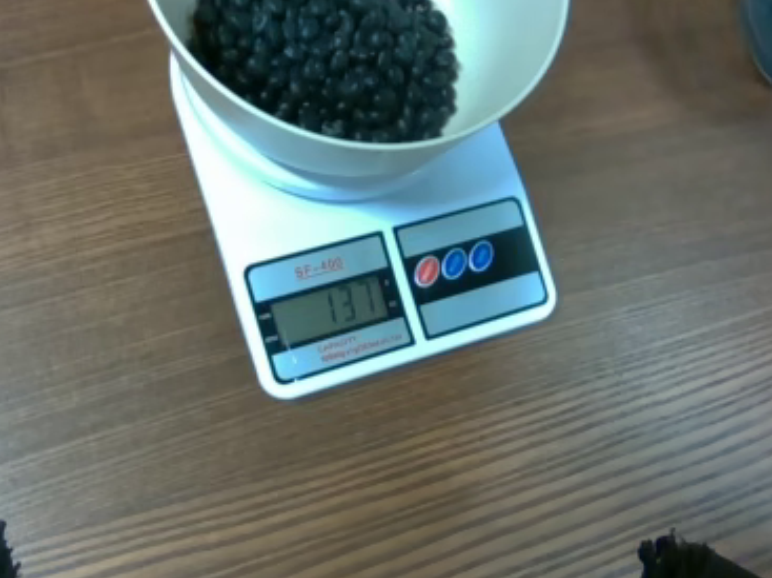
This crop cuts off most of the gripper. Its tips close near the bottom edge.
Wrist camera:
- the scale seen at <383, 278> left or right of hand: right
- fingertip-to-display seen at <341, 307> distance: 22 cm
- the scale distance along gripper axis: 23 cm
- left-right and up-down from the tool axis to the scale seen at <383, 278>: right by 2 cm; down by 5 cm
